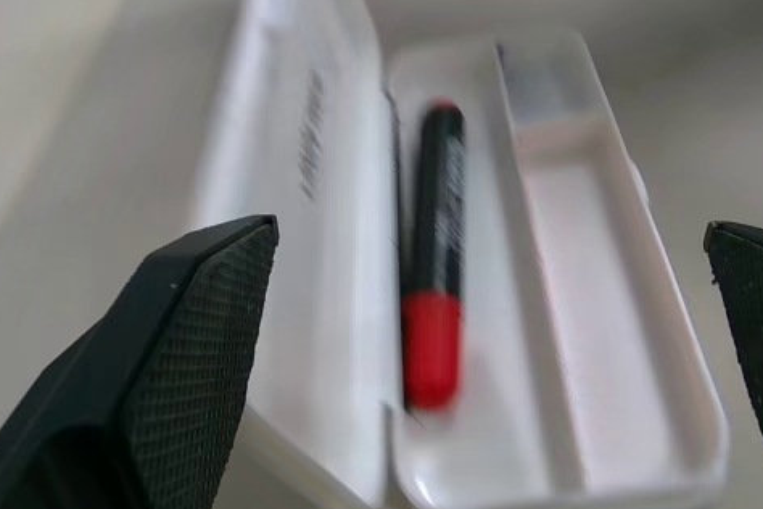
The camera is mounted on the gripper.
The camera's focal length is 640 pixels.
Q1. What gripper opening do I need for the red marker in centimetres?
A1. 1.5 cm

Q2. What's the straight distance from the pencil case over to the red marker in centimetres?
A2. 5.0 cm

